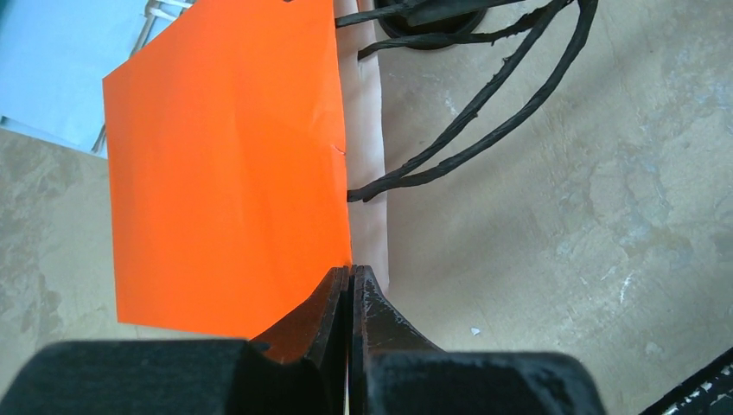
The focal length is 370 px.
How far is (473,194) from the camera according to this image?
266mm

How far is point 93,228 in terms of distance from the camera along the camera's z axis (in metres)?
0.324

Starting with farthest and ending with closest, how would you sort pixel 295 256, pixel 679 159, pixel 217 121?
pixel 679 159 > pixel 217 121 > pixel 295 256

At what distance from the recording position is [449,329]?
10.14 inches

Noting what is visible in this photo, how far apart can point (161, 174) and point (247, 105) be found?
9.8 cm

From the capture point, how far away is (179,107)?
232 millimetres

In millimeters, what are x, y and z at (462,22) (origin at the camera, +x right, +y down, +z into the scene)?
(67, -139, 272)

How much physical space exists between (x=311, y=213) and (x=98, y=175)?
273 millimetres

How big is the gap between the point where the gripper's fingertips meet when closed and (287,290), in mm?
51

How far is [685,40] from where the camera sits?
25.1 cm

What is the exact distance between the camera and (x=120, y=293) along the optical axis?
28.5 centimetres

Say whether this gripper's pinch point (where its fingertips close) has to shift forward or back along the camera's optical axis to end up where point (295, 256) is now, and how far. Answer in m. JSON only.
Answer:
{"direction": "forward", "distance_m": 0.030}

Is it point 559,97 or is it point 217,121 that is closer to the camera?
point 217,121

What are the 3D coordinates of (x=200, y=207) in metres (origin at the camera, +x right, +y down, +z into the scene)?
(-0.104, -0.002, 0.224)

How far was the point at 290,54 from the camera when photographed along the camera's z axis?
17.4cm

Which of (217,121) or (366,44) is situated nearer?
(366,44)

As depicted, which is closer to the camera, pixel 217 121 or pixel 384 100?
pixel 217 121

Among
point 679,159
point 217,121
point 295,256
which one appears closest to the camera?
point 295,256

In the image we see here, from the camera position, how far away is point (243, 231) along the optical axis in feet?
0.664

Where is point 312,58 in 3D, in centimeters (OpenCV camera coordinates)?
(-2.7, -6.8, 16.6)

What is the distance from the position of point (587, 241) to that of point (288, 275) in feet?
0.647

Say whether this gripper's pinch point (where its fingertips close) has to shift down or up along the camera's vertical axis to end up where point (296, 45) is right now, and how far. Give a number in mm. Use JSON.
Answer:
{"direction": "up", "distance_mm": 102}

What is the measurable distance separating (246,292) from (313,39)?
0.441 feet

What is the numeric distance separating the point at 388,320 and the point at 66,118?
1.246 feet

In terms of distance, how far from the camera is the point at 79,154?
1.106 ft

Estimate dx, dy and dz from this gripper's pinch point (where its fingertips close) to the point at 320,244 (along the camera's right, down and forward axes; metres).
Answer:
(-0.016, -0.010, 0.020)

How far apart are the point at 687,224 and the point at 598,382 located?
117 mm
